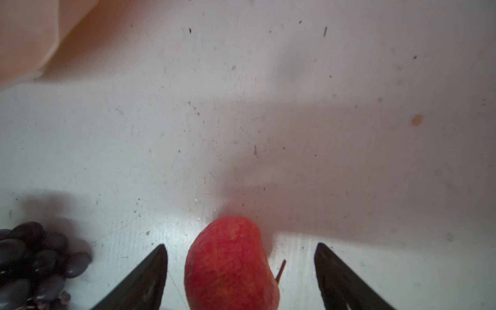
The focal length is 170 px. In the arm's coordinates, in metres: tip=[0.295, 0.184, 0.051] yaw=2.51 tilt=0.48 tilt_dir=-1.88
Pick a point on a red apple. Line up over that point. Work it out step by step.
Red apple: at (230, 281)
Going straight down, the gripper lands at: (237, 253)
Gap right in the picture ≈ -0.003 m
Gap up in the picture ≈ -0.010 m
Picture right, in the arm's axes = (cos(yaw), sin(yaw)) = (cos(2.51), sin(2.51)) = (-0.807, 0.590)
Picture up, in the arm's axes = (-sin(yaw), cos(yaw)) = (-0.590, -0.807)
Move = gap right × picture right + gap up × picture up = -0.003 × (-0.807, 0.590) + (-0.010) × (-0.590, -0.807) = (0.008, 0.006) m
New position = tip + move = (0.295, 0.184) + (0.008, 0.006) = (0.303, 0.190) m
Length of the move = √(0.008² + 0.006²) = 0.010 m
Lined up before the move (within 0.02 m)? 0.010 < 0.02, so yes
